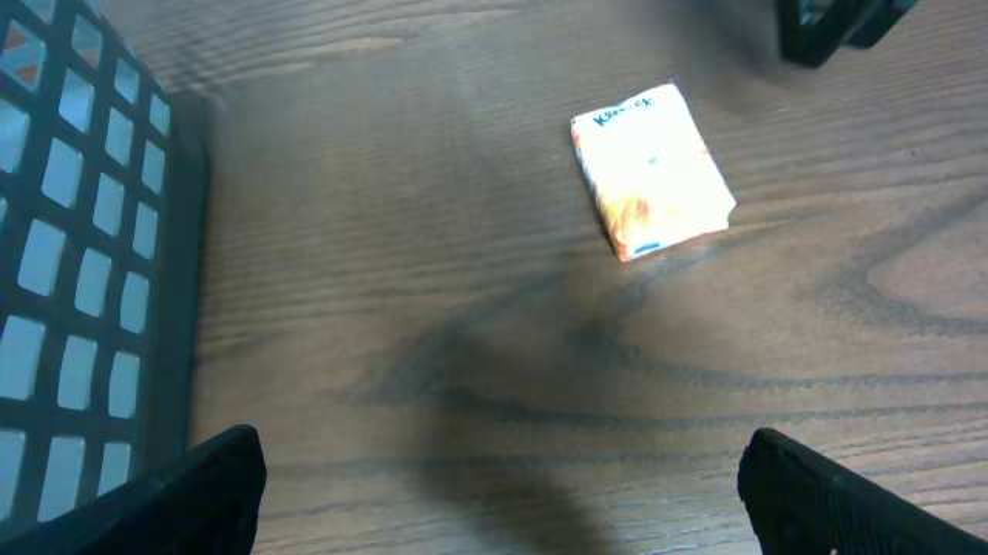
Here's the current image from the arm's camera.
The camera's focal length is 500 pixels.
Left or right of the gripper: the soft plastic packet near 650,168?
right
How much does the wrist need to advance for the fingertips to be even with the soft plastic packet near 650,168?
6 inches
